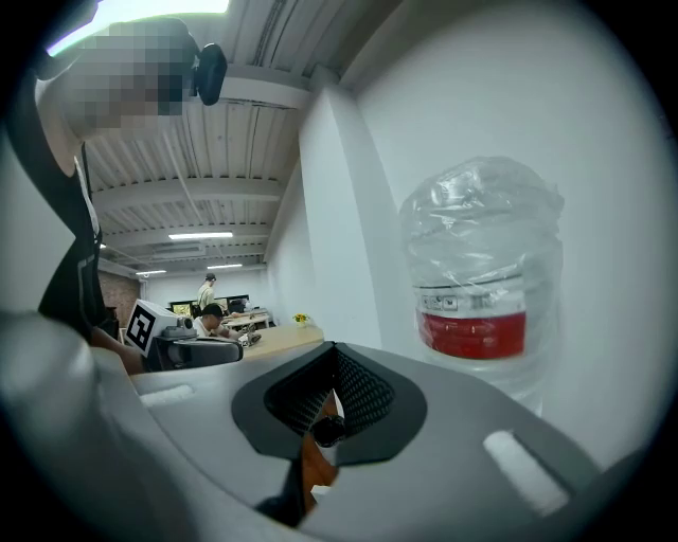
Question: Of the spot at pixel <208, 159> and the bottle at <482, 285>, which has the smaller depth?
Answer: The bottle at <482, 285>.

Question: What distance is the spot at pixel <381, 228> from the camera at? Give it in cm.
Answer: 64.5 centimeters.

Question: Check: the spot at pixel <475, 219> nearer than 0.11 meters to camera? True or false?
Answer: False.

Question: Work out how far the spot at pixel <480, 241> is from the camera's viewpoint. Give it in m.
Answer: 0.149 meters.

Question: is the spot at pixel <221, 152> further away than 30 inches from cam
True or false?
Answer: True.

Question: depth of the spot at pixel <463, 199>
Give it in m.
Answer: 0.163 meters.

